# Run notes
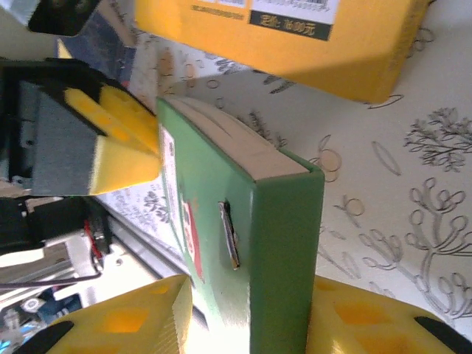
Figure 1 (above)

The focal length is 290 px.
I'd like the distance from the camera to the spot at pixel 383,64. Approximately 3.1 inches.
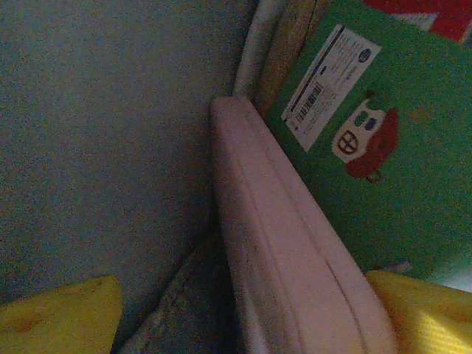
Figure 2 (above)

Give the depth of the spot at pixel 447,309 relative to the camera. Depth: 2.8 inches.
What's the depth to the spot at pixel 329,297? It's roughly 3.0 inches from the lens.
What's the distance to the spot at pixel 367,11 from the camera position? That's 4.6 inches.
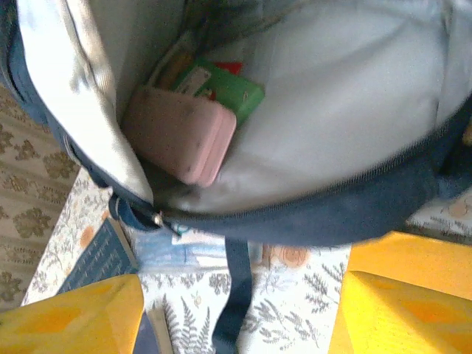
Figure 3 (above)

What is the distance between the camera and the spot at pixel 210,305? Depth: 12.3 inches.
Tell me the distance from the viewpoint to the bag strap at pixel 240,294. The camera is 11.6 inches from the bag strap at pixel 240,294.
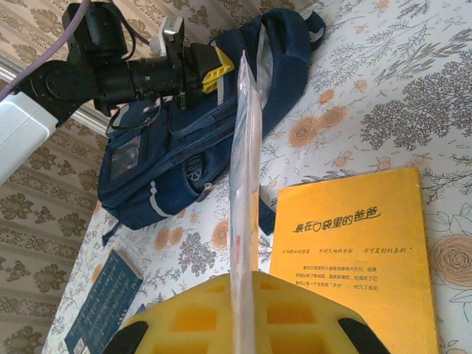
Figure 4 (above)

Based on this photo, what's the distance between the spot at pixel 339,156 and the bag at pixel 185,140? It comes to 8.8 inches.
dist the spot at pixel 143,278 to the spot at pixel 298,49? Best guess: 16.7 inches.
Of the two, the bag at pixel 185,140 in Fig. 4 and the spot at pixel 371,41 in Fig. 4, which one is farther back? The farther one is the bag at pixel 185,140 in Fig. 4.
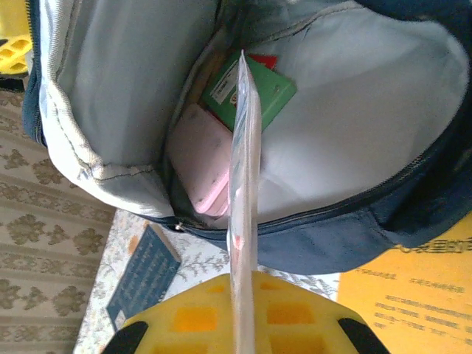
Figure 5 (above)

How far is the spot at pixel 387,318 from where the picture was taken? That's 8.4 inches.
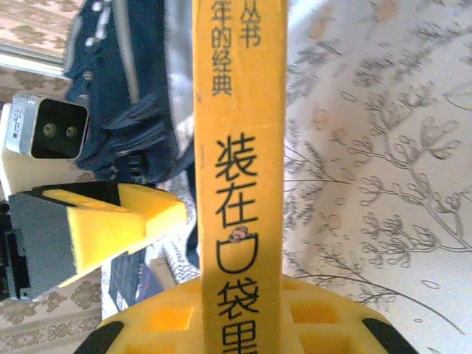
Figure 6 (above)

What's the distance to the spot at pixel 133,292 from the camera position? The spot at pixel 133,292 sits about 18.2 inches away.
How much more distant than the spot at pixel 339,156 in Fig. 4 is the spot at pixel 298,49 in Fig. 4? Roughly 2.8 inches.
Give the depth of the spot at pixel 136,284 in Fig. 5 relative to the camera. Roughly 19.4 inches from the viewpoint.
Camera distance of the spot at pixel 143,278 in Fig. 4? It's 18.6 inches away.
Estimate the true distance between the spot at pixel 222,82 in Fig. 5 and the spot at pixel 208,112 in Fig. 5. About 2.0 inches apart.
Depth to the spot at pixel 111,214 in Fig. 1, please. The depth is 14.3 inches.
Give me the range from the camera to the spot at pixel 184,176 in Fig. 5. Looks like 13.5 inches.
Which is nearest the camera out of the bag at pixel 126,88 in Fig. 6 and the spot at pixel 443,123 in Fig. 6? The spot at pixel 443,123 in Fig. 6 is closer.
